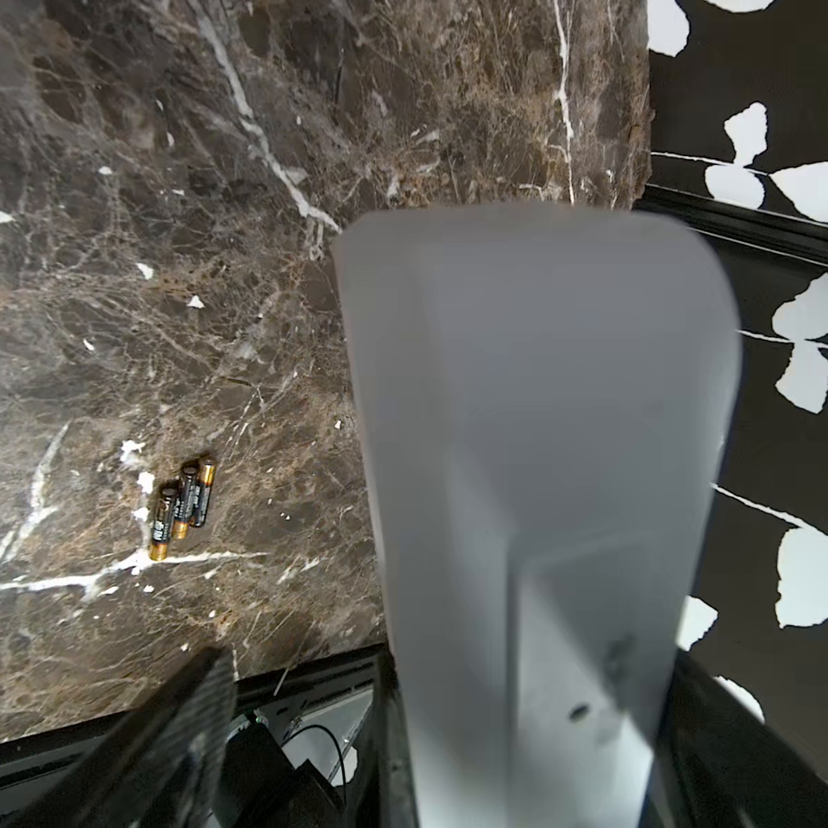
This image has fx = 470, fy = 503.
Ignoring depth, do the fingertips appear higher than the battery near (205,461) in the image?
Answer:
no
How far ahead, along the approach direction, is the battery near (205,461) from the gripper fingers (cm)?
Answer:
roughly 17.2 centimeters
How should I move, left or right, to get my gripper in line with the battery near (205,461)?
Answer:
left
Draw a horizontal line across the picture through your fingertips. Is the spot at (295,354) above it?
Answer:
yes
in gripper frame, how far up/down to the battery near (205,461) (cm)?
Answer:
6.8 centimeters down
